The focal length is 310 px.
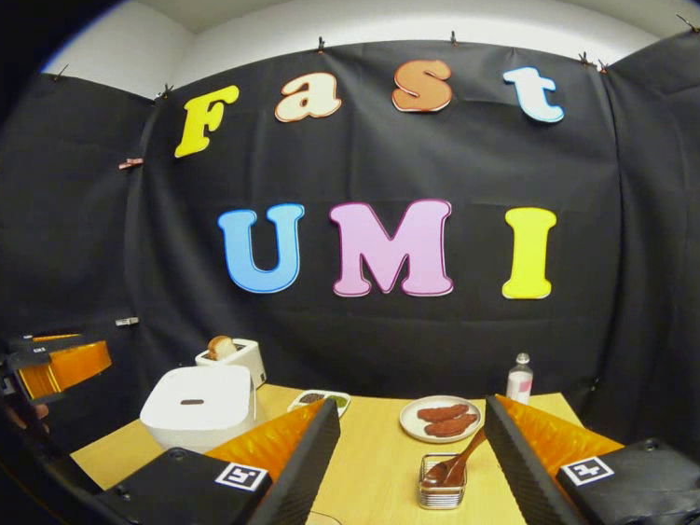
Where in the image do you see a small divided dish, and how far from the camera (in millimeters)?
[345, 401], 762 millimeters

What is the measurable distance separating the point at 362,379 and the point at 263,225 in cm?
64.9

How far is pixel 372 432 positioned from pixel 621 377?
32.19 inches

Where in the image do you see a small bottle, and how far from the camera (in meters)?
(521, 378), 0.551 meters

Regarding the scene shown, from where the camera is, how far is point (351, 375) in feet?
3.00

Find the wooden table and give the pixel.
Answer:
(389, 497)

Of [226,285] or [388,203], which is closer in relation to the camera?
[388,203]

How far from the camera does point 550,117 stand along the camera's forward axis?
708 millimetres

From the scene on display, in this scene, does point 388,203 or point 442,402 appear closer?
point 442,402

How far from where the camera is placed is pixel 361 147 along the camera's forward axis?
0.85 meters

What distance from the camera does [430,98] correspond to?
79.6 centimetres

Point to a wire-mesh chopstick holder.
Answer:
[442,501]

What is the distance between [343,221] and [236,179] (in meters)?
0.44

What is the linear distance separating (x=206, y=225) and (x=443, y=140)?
0.85 metres

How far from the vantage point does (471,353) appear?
2.664ft

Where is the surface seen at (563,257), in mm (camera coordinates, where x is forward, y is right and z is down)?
(726, 632, -21)

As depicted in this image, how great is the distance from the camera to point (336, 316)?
91.1 centimetres

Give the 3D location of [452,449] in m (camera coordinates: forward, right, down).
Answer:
(0.495, 0.198, 0.458)

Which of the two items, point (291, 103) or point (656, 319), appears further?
point (291, 103)

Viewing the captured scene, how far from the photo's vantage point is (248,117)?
93.1cm

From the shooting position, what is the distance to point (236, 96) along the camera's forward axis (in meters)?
0.92

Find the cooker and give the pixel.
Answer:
(197, 406)
